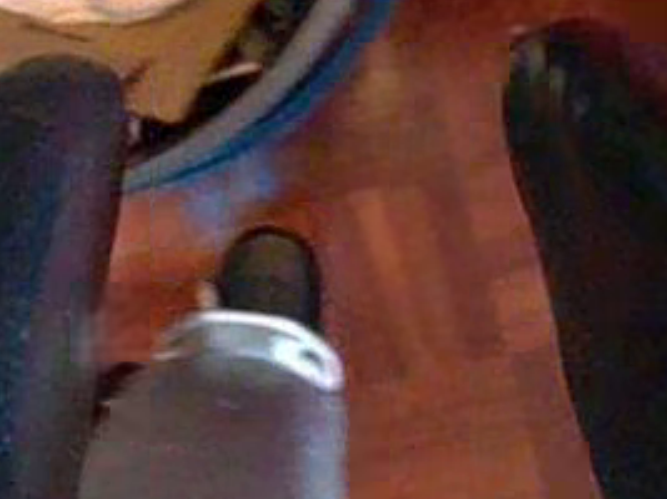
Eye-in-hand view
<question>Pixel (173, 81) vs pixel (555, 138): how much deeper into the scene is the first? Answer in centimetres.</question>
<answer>38.3 cm</answer>
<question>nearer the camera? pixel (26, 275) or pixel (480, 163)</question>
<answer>pixel (26, 275)</answer>
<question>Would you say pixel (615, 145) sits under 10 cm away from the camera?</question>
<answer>yes</answer>
